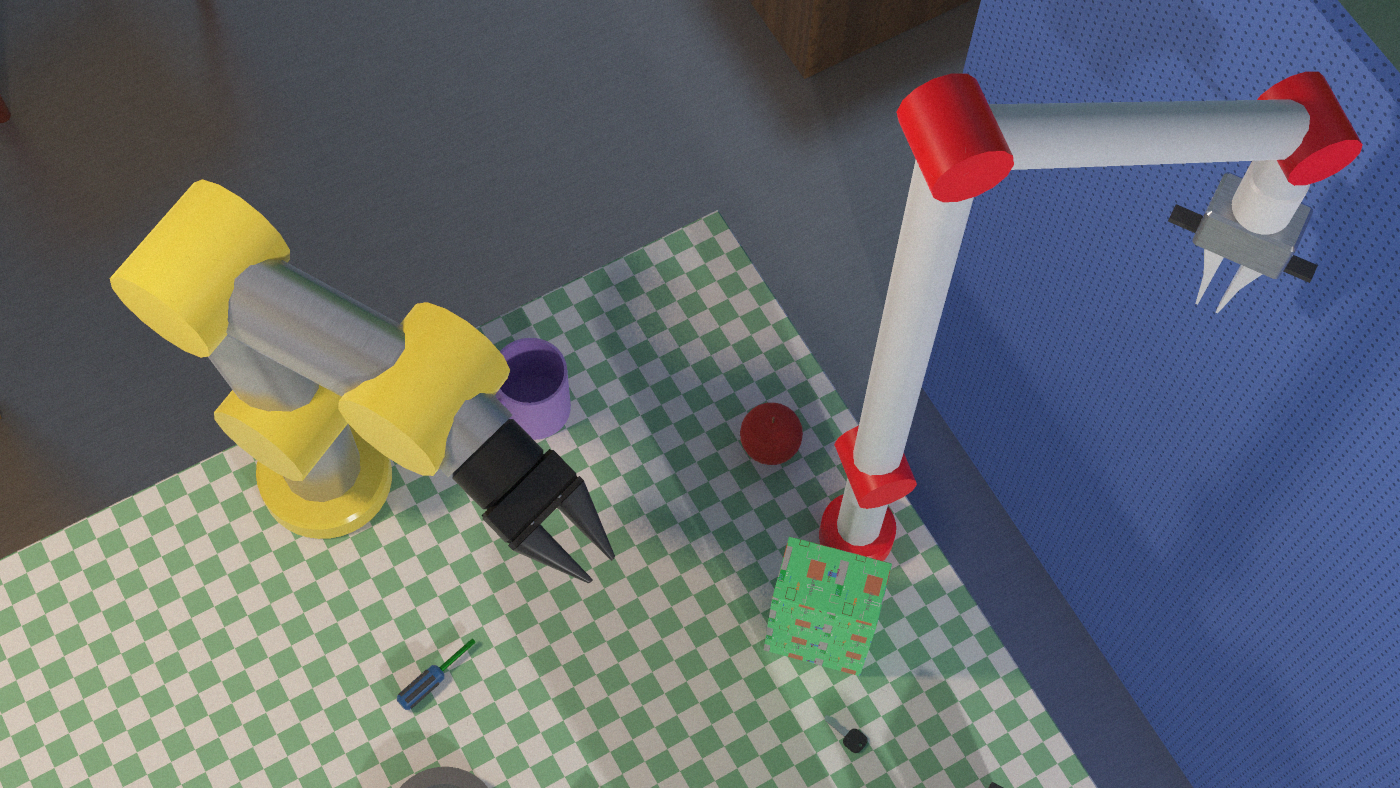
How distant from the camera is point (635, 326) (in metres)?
2.085

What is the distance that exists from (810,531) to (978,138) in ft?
2.639

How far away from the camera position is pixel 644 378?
2059 mm

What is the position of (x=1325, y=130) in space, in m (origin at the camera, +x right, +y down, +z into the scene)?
(0.464, -0.195, 1.415)

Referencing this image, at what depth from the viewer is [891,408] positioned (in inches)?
64.40

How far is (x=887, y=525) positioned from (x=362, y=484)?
1.775 feet

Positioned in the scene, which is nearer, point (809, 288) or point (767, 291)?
point (767, 291)

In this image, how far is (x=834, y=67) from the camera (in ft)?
10.052

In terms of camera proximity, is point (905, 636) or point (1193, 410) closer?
point (905, 636)

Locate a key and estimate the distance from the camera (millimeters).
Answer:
[849,736], 1896 millimeters

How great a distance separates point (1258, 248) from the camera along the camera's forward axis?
1.571 m

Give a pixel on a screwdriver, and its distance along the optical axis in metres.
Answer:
(427, 681), 1.893 metres

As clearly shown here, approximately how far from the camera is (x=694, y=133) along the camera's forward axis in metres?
3.007

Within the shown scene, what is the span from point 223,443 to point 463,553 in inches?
36.24

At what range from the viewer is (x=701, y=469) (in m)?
2.016

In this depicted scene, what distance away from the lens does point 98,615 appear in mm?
1936

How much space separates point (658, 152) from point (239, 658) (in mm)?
1312

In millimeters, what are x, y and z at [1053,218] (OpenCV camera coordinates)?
(402, -199, 2169)
